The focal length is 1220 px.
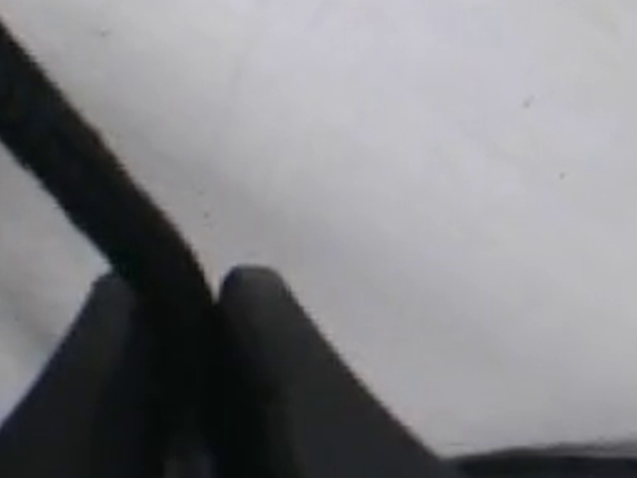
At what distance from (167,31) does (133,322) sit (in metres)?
0.068

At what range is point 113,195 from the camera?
114 mm

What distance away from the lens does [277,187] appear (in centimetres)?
17.8

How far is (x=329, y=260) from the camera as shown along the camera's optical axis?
0.186 m

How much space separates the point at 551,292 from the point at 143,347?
0.379 ft

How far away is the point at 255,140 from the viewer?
17.4cm

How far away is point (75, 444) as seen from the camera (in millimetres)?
84

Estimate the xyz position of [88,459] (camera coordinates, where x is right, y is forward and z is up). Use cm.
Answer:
(-1.5, 8.3, -1.5)

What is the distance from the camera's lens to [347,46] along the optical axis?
175 millimetres

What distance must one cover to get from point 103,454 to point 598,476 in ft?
0.486

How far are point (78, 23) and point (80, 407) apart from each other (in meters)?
0.080

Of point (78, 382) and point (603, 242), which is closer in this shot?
point (78, 382)

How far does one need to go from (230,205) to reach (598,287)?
0.217ft

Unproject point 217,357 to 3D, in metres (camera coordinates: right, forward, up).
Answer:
(-0.009, 0.106, -0.010)

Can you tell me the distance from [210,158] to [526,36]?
52 millimetres

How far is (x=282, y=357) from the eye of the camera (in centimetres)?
9.9

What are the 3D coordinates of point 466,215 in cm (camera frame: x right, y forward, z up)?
(2.2, 19.3, 0.4)

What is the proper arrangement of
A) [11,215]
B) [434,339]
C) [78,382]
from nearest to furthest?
[78,382] → [11,215] → [434,339]

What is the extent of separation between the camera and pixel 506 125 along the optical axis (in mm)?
190

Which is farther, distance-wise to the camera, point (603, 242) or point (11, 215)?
point (603, 242)

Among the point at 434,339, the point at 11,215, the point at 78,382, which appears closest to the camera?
the point at 78,382

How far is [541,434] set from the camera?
0.214m
